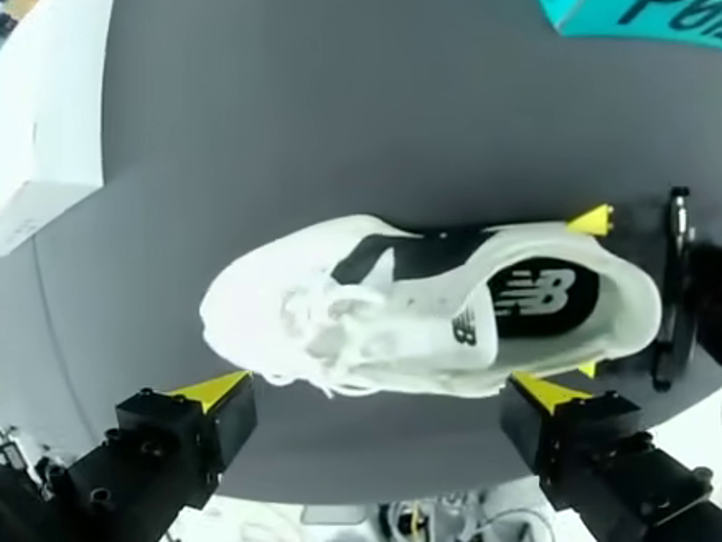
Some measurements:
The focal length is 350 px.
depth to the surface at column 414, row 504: 92.8 cm.
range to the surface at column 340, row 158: 25.2 cm.
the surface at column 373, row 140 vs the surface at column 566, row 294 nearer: The surface at column 566, row 294.
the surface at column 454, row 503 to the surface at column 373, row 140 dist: 114.7 cm.
